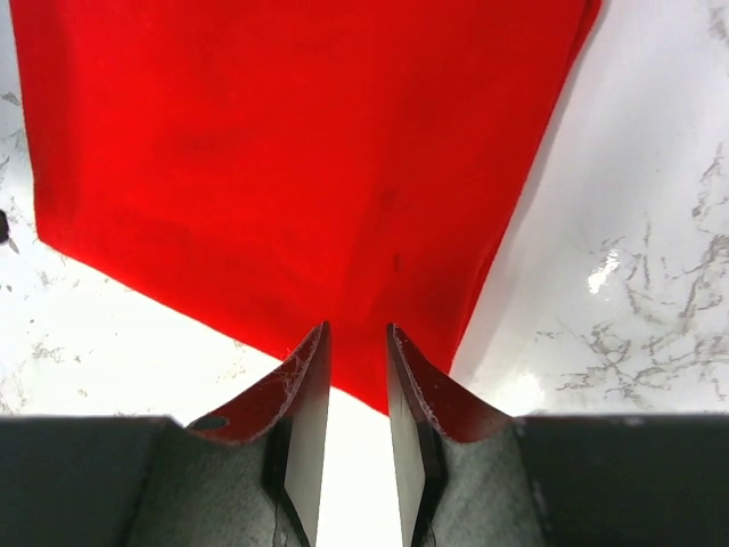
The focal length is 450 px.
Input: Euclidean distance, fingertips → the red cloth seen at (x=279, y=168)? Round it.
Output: 8 cm.
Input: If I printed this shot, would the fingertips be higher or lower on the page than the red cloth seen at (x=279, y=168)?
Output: Lower.
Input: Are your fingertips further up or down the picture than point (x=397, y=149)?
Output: Down.
